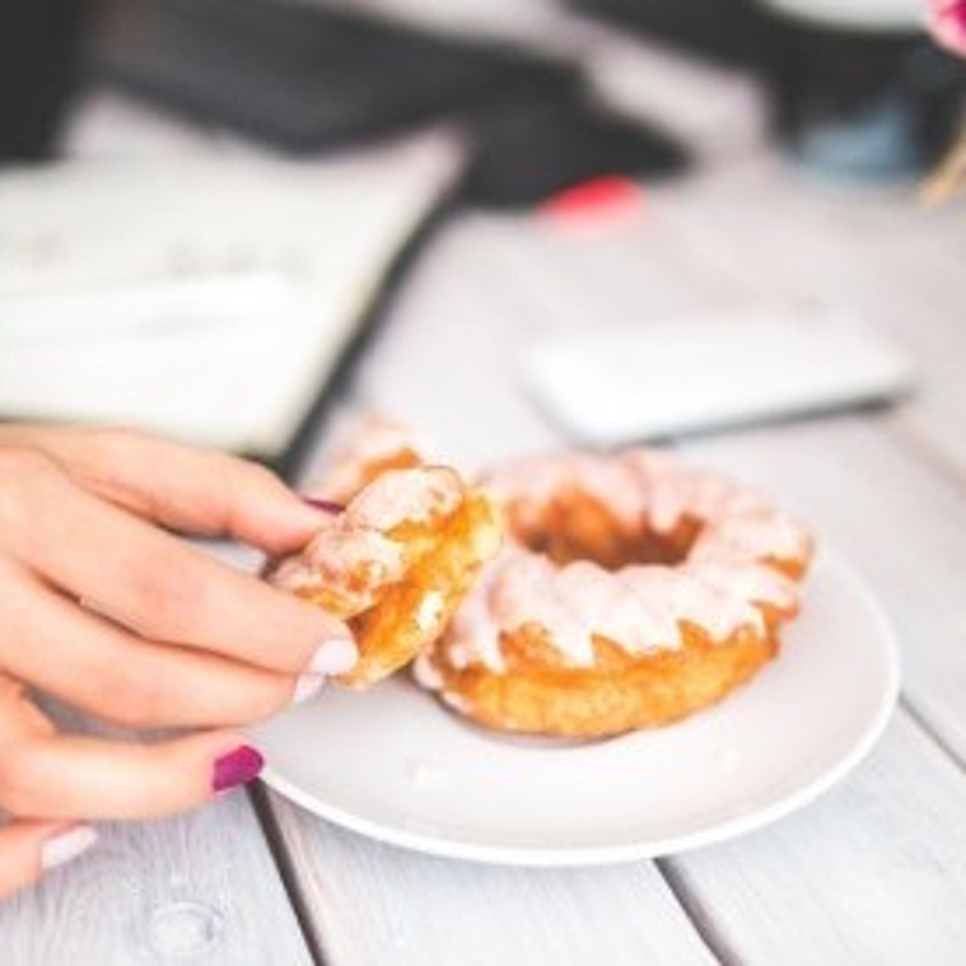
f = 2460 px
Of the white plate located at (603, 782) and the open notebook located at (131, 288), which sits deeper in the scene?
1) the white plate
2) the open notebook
2
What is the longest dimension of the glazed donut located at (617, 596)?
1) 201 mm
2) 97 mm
2
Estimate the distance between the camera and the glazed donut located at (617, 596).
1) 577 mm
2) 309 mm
1
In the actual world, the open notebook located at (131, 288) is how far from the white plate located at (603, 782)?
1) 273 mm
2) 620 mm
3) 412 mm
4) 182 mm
1
